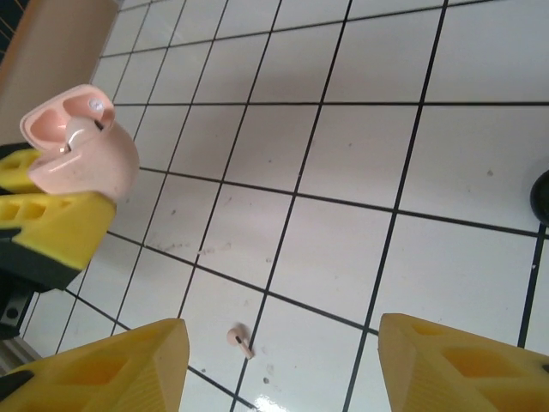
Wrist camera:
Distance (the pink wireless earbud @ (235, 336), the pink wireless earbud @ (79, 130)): 24.2 centimetres
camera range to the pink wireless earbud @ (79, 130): 14.1 centimetres
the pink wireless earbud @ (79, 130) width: 1.5 centimetres
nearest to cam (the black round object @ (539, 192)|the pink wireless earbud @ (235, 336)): the black round object
